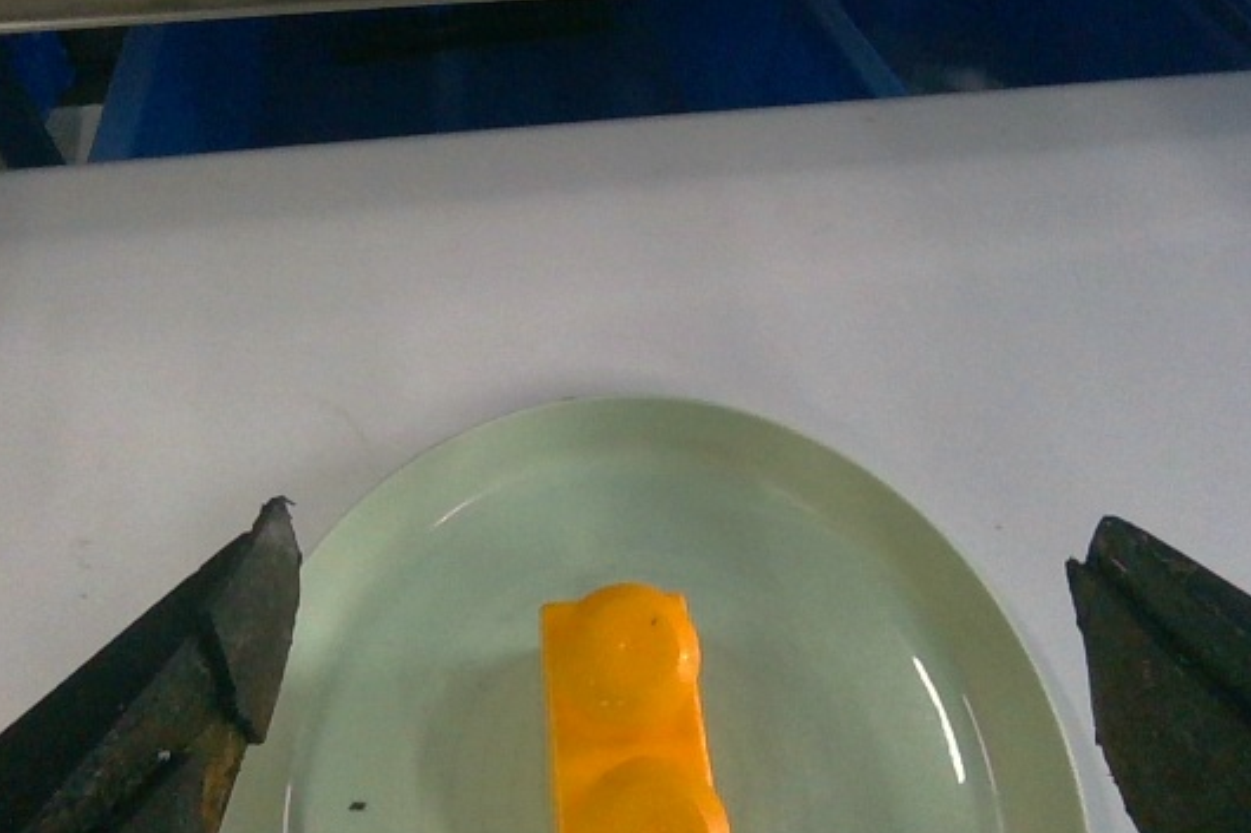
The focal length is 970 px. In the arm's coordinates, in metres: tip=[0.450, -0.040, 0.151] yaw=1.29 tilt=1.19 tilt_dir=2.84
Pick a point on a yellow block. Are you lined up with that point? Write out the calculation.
Yellow block: pixel (636, 744)
Going straight down, the gripper lands at: (643, 771)
Error right in the picture ~ -0.001 m
Error up in the picture ~ 0.005 m
Picture right, in the arm's axes = (cos(yaw), sin(yaw)) = (cos(1.29), sin(1.29)) = (0.277, 0.961)
Picture up, in the arm's axes = (-sin(yaw), cos(yaw)) = (-0.961, 0.277)
Move = error right * picture right + error up * picture up = -0.001 * (0.277, 0.961) + 0.005 * (-0.961, 0.277) = (-0.005, 0.000) m
Goal = tip + move = (0.450, -0.040) + (-0.005, 0.000) = (0.445, -0.040) m
Distance to move = sqrt((-0.005)**2 + 0.000**2) = 0.005 m
Lined up (within 0.02 m)? 0.005 < 0.02, so yes
